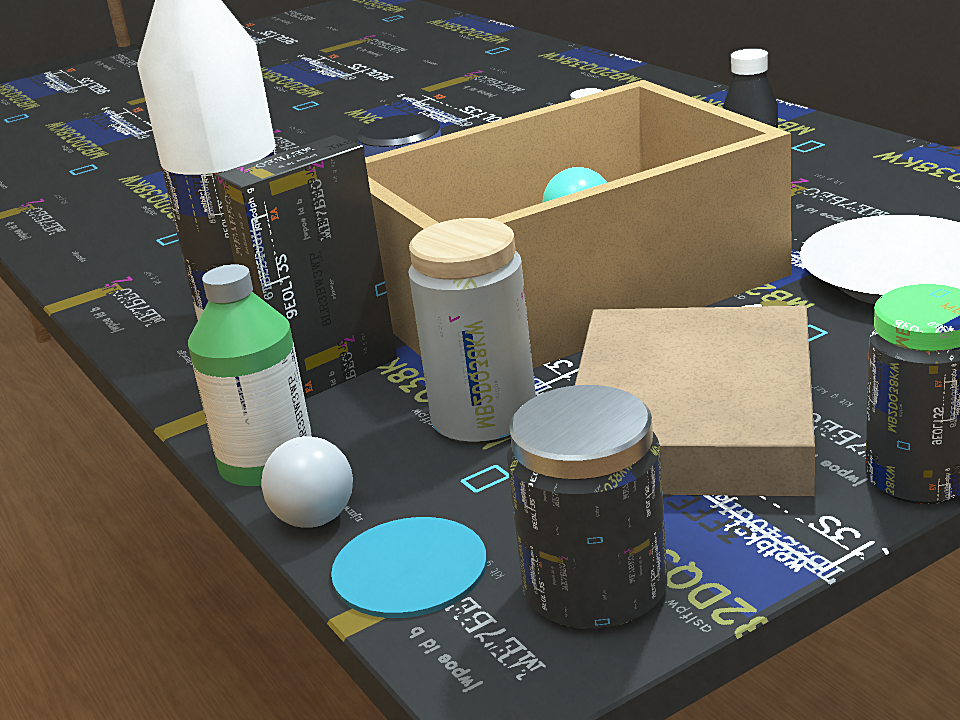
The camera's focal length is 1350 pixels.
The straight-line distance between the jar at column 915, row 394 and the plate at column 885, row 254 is 35.9 cm.
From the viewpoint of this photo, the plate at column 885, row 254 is 109.0 cm away.
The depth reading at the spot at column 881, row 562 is 76.2 cm.
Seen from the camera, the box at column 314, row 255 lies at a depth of 95.8 cm.
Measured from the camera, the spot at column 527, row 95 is 158.5 cm away.
